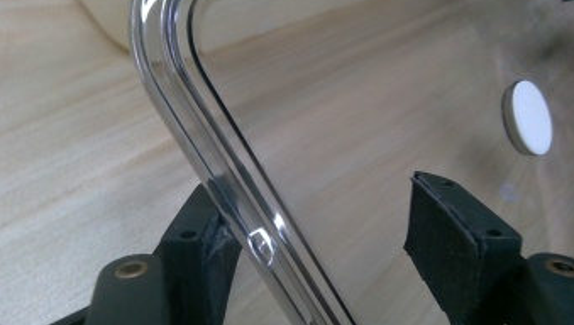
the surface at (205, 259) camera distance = 2.8 in
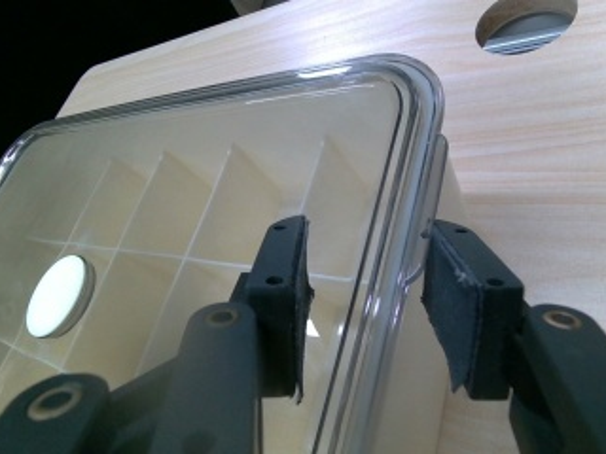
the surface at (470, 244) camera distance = 3.3 in
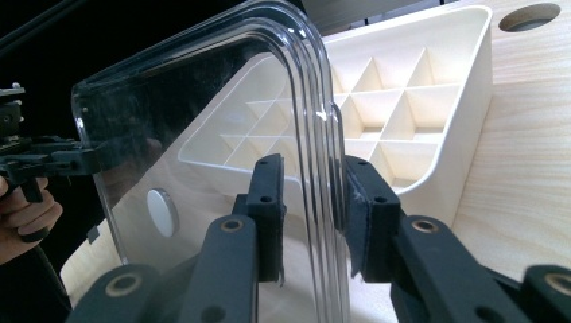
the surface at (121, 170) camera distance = 10.2 in
